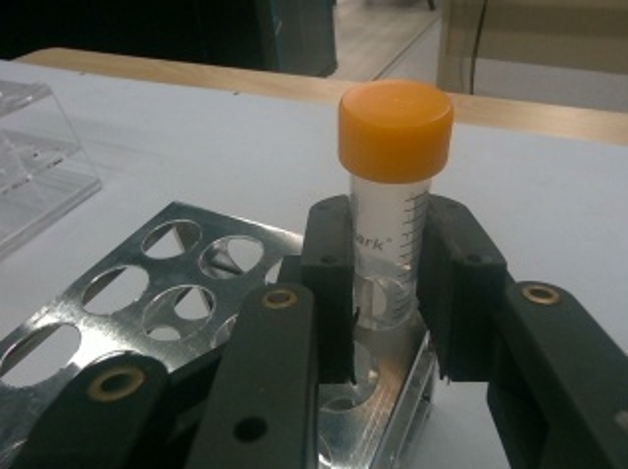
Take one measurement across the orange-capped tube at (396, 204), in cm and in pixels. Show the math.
Actual size ≈ 5.3 cm
Edge pixels: (396, 80), (396, 325)
Apparent size = 325 - 80 = 245 px
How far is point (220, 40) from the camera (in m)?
1.403
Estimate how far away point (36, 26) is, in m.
1.025
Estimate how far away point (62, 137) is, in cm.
26.8
